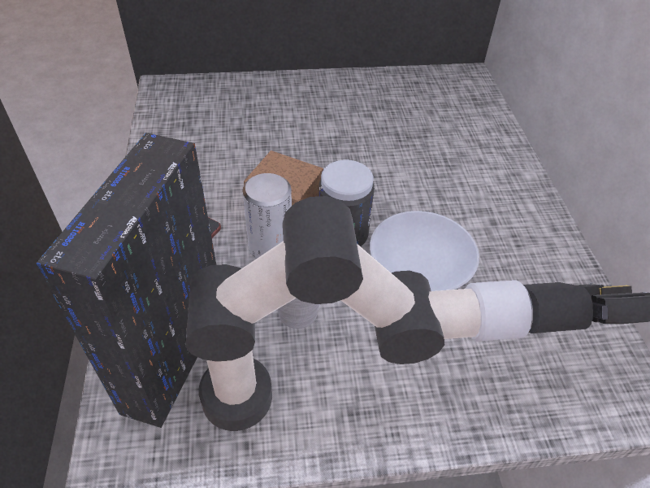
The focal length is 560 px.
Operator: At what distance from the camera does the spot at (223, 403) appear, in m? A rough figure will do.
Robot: 0.64 meters
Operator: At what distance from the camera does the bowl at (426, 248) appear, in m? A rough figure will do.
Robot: 0.85 meters
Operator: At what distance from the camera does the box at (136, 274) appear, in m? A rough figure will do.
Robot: 0.51 meters
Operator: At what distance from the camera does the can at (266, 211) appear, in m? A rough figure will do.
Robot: 0.75 meters
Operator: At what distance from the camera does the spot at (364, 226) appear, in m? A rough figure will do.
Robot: 0.82 meters
